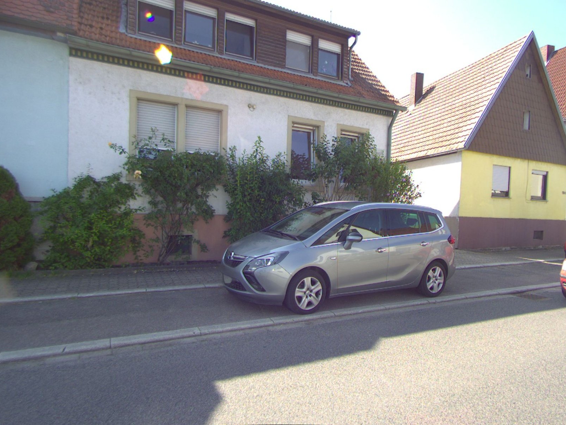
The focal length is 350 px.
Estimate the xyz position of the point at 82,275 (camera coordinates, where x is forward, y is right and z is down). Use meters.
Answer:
(6.46, -3.71, 1.13)

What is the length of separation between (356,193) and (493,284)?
15.0ft

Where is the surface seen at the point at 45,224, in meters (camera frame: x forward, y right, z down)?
(7.16, -4.88, 0.23)

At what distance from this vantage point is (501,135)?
13.8m

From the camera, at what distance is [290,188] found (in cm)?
868

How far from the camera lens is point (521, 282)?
7.69 m

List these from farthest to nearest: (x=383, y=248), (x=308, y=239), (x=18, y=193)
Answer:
1. (x=18, y=193)
2. (x=383, y=248)
3. (x=308, y=239)

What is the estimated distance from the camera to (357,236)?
538cm

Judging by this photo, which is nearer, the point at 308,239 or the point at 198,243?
the point at 308,239

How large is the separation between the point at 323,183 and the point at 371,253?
411 centimetres

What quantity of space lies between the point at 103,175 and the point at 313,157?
18.0 ft

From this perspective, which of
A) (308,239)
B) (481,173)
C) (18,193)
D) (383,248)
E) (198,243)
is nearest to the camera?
(308,239)

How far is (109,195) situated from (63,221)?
100 cm

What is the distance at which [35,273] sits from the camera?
21.1 feet

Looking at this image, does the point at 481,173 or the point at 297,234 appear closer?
the point at 297,234

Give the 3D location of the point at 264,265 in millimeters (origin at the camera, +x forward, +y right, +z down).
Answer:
(4825, -261, 704)

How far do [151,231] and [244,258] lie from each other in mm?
3891

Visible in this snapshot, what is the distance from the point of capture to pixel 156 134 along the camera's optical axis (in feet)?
27.2

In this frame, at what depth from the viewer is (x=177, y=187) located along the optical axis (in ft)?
25.7

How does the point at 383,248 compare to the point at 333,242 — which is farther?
the point at 383,248

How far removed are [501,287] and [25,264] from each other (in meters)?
9.49

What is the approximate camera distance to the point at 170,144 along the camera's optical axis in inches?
332

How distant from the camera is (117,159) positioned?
777 cm
